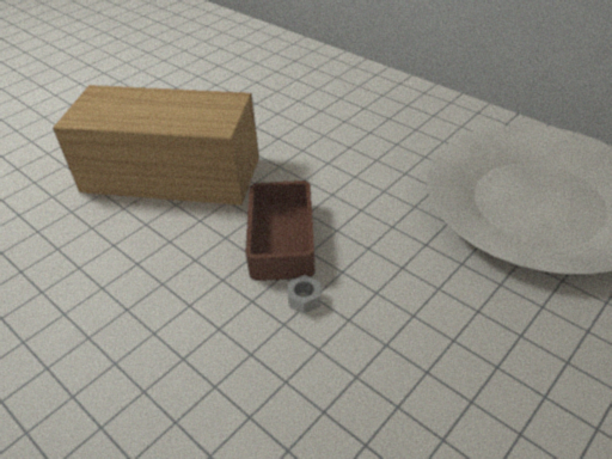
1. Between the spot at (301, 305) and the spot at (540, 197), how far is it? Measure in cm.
19.3 centimeters
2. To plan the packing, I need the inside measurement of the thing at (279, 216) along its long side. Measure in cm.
6.7 centimeters
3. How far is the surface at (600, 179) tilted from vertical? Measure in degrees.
63°
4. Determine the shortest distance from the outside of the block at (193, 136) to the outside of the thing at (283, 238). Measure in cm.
0.9 centimeters
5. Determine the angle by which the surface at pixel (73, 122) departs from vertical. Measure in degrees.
88°
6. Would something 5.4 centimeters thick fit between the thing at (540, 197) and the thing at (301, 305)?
Yep
